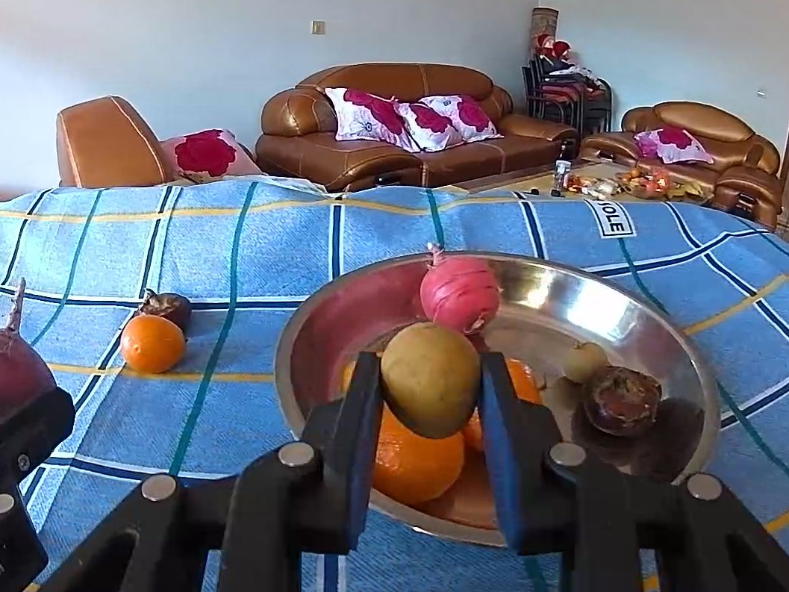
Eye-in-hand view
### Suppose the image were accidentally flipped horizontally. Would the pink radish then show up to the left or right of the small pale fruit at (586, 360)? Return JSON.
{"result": "right"}

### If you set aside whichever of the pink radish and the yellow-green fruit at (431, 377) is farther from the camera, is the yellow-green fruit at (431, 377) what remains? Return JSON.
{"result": "yes"}

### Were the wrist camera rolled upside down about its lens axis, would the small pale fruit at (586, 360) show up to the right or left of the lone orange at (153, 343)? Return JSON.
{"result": "left"}

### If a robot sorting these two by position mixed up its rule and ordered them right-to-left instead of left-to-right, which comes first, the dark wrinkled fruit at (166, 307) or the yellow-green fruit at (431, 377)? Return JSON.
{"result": "the yellow-green fruit"}

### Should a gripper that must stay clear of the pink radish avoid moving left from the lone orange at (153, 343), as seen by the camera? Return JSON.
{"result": "no"}

